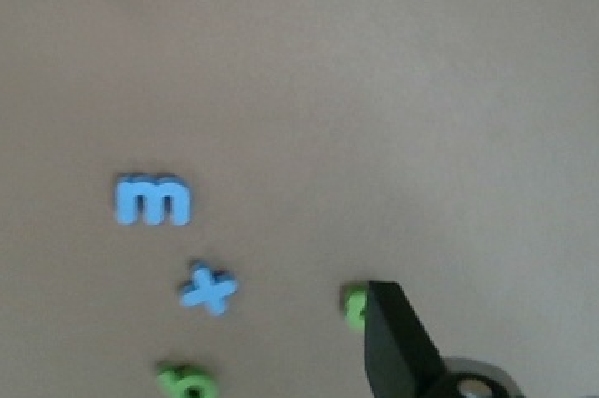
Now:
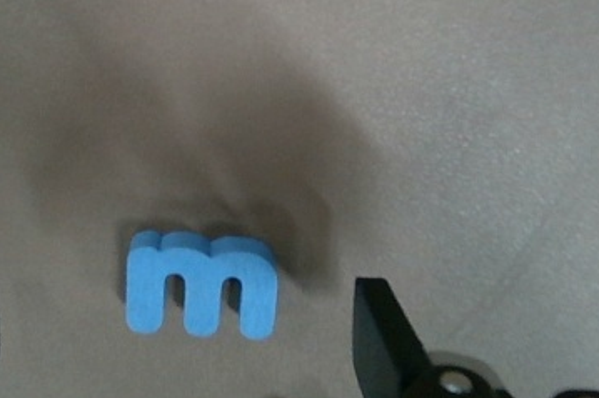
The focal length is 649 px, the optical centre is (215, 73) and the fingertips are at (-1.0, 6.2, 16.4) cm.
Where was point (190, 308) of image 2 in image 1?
[147, 211]
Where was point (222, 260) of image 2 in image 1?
[163, 187]
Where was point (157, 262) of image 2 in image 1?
[131, 189]
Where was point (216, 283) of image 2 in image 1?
[159, 199]
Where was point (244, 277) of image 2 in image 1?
[173, 195]
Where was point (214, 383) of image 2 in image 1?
[159, 252]
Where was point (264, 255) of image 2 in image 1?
[183, 184]
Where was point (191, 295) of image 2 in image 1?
[147, 205]
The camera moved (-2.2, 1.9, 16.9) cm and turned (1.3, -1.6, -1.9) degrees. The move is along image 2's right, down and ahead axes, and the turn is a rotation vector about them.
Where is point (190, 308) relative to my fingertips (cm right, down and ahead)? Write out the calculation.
Match in image 1: (147, 211)
Lens distortion: small
Corrected for the turn = (147, 211) rotated by (-1.3, 1.6, 1.9) degrees = (160, 224)
Shift in y = 224 - 308 = -84 px
Pixels from centre = 224 - 73 = 151 px
Depth = (focal length * move down - pixels from centre * move ahead) / shift = (649 * 1.9 - 151 * 16.9) / (-84) = (1233.1 - 2551.9) / (-84) = -1318.8 / (-84) = 15.7 cm
Right of the camera = (x - centre x) * depth / focal length = (190 - 215) * 15.7 / 649 = -0.6 cm
Down from the camera = (y - centre y) * depth / focal length = (308 - 73) * 15.7 / 649 = 5.7 cm
Offset = (right, down, depth) - fingertips = (-0.6, 5.7, 15.7) - (-1.0, 6.2, 16.4) = (0.4, -0.5, -0.7) cm
If I closed now, would that point be between the fingertips? yes
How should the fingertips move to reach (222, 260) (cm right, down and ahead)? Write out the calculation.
Match in image 1: (163, 187)
Lens distortion: small
Corrected for the turn = (163, 187) rotated by (-1.3, 1.6, 1.9) degrees = (177, 201)
Shift in y = 201 - 260 = -59 px
Pixels from centre = 201 - 73 = 128 px
Depth = (focal length * move down - pixels from centre * move ahead) / shift = (649 * 1.9 - 128 * 16.9) / (-59) = (1233.1 - 2163.2) / (-59) = -930.1 / (-59) = 15.8 cm
Right of the camera = (x - centre x) * depth / focal length = (222 - 215) * 15.8 / 649 = 0.2 cm
Down from the camera = (y - centre y) * depth / focal length = (260 - 73) * 15.8 / 649 = 4.6 cm
Offset = (right, down, depth) - fingertips = (0.2, 4.6, 15.8) - (-1.0, 6.2, 16.4) = (1.2, -1.6, -0.6) cm
If I closed now, would that point be between the fingertips? maybe
